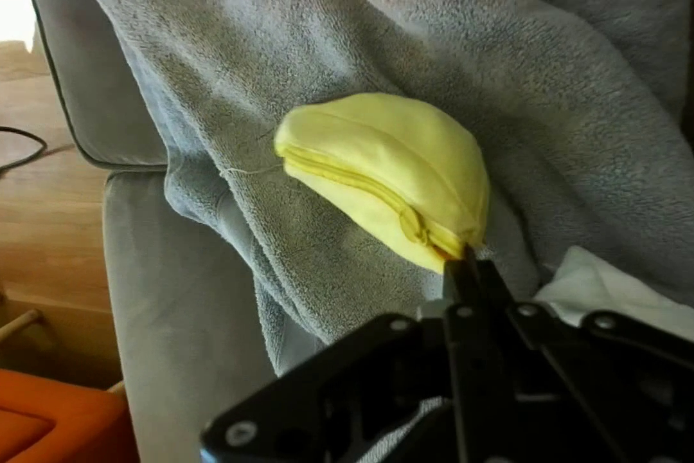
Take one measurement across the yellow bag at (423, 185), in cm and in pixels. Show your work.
Real span ~ 9.1 cm
Endpoints: (312, 104), (486, 231)
Apparent span = sqrt((486 - 312)**2 + (231 - 104)**2) = 215 px
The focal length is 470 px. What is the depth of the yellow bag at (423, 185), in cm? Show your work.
Depth = focal length * real span / apparent span = 470 * 9.1 / 215 = 19.9 cm
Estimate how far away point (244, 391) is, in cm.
43.3
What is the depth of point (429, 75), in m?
0.293
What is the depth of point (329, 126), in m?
0.193
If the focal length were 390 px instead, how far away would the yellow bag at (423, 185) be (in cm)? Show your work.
Depth = focal length * real span / apparent span = 390 * 9.1 / 215 = 16.5 cm
